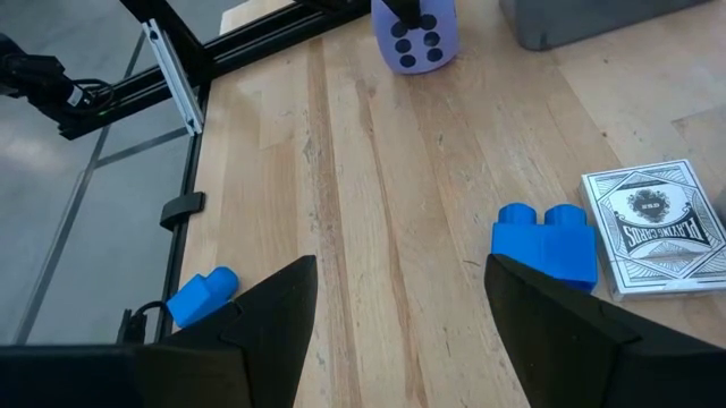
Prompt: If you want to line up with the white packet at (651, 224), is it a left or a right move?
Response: right

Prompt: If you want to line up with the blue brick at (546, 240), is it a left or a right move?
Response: right

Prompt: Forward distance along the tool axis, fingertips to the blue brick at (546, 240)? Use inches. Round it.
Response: roughly 5 inches

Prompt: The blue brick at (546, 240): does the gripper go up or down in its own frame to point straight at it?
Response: down

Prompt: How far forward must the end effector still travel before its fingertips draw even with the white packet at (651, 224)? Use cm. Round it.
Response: roughly 12 centimeters

